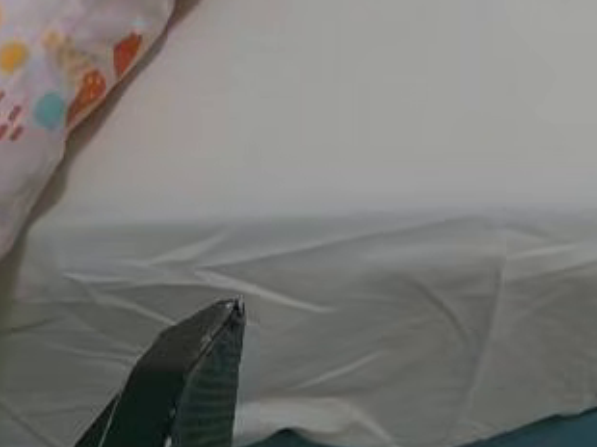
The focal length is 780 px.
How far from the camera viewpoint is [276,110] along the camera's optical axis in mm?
468

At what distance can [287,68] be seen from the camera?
1.596ft

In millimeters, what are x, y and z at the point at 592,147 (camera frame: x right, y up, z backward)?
(177, 46, -462)

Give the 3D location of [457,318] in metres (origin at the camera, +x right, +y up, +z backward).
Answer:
(0.091, -0.055, -0.444)

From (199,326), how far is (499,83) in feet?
1.391

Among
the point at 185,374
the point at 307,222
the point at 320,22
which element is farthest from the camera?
the point at 320,22

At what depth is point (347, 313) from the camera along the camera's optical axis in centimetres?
44.4

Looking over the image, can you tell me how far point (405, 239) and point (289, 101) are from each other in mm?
111

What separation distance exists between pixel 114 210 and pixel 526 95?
25.5cm

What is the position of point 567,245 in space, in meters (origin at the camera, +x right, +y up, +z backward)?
(0.149, -0.013, -0.428)

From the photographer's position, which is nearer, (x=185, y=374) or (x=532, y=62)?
(x=185, y=374)

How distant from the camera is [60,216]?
41.7 cm

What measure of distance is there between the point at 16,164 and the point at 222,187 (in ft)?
0.372

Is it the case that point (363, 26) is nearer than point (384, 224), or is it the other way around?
point (384, 224)

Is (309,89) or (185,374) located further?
(309,89)

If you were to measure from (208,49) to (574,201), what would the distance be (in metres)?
0.238

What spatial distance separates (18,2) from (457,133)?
24.4cm

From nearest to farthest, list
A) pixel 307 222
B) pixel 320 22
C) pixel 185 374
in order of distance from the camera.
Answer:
pixel 185 374 < pixel 307 222 < pixel 320 22

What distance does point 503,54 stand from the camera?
0.504 metres

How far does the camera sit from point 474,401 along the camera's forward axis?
0.504m

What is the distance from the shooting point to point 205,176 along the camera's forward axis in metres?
0.444

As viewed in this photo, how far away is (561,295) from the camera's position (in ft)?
1.414

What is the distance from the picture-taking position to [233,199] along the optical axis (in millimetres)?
439
